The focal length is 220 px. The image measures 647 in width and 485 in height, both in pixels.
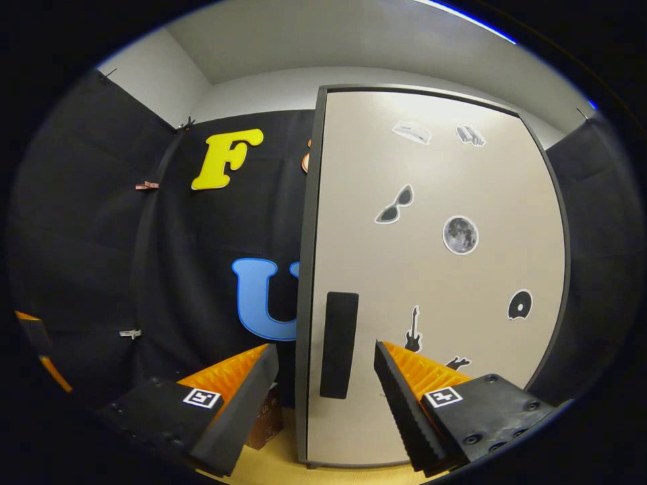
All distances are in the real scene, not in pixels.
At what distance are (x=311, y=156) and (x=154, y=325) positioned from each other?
95.2cm

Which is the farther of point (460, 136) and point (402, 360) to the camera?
point (460, 136)

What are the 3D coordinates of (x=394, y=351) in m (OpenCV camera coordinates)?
(0.046, 0.079, 0.117)

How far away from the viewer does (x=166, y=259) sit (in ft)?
2.244

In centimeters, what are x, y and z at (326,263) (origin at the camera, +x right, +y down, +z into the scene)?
(0.3, 2.6, 23.0)

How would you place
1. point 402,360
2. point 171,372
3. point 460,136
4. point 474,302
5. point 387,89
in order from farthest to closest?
1. point 171,372
2. point 387,89
3. point 460,136
4. point 474,302
5. point 402,360

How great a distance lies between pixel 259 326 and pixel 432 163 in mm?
695

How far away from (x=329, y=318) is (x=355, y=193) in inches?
6.26

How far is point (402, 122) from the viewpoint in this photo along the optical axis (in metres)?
0.243

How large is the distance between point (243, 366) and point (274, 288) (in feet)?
1.917

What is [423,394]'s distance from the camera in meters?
0.061

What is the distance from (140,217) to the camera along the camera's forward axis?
0.667 m

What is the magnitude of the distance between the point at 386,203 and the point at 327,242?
82mm

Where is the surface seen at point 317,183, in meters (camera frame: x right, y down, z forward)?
(-0.007, -0.080, 0.249)

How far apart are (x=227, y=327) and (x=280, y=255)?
359mm

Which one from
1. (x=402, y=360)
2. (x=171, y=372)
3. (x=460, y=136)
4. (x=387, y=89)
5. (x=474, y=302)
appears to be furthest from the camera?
(x=171, y=372)

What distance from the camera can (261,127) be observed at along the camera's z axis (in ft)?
2.624

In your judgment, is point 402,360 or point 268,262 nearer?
point 402,360

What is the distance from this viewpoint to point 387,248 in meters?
0.220

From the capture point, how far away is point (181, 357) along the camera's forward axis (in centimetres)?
65.8

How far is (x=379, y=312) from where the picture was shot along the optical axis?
211 millimetres

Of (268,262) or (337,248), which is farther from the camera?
(268,262)

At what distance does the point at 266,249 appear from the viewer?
690 mm
